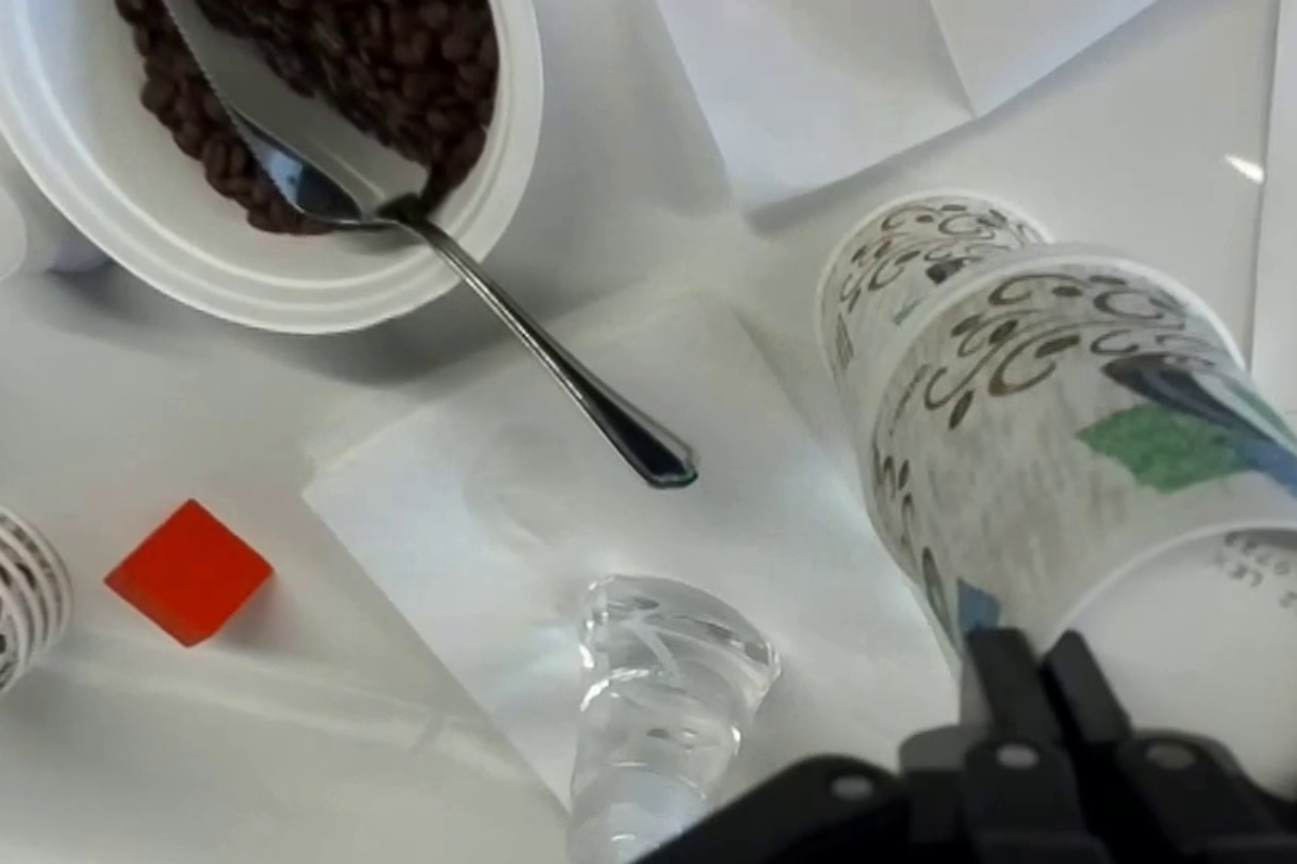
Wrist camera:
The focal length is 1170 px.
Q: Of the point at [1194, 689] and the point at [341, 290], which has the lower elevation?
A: The point at [341, 290].
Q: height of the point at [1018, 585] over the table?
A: Approximately 244 millimetres.
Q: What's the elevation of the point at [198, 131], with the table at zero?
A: Approximately 18 millimetres.
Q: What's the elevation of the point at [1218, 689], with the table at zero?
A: Approximately 246 millimetres.
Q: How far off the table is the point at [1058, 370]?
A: Approximately 205 millimetres.
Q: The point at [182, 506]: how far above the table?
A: Approximately 0 millimetres.
